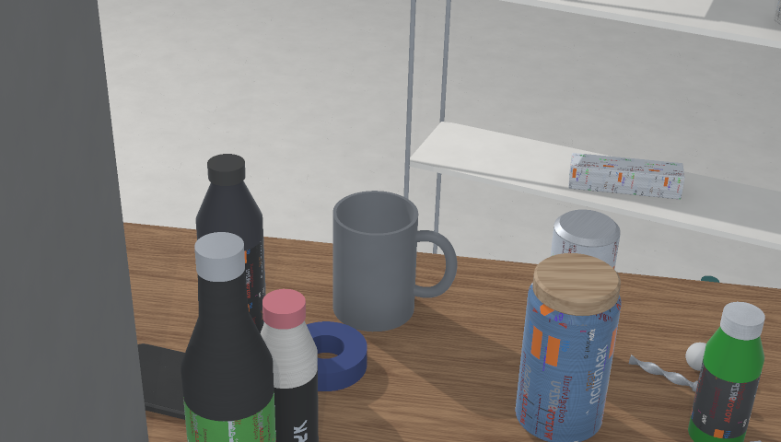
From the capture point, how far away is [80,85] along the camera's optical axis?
0.65m

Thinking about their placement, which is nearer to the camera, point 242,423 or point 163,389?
point 242,423

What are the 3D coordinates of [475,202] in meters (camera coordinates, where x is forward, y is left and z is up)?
(2.405, -0.180, 0.040)

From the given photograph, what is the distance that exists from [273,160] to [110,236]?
1.81 m

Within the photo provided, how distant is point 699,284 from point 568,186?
75.3 centimetres

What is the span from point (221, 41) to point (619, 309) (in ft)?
7.89

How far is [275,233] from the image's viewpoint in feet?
7.49

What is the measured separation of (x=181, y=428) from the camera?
2.932 ft

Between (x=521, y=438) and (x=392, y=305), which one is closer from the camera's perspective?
(x=521, y=438)

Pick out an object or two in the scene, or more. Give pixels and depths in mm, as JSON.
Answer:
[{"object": "jar", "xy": [567, 347], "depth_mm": 833}]

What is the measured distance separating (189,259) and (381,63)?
1967 mm

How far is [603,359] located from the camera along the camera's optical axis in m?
0.85

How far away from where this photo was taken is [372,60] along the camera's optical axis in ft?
9.89

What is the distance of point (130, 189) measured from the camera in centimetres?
241.5

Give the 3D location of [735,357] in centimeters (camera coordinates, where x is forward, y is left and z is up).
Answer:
(84.1, -25.5, -10.1)

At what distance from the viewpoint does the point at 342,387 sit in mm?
937

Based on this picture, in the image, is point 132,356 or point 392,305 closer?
point 132,356

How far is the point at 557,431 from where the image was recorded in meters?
0.88
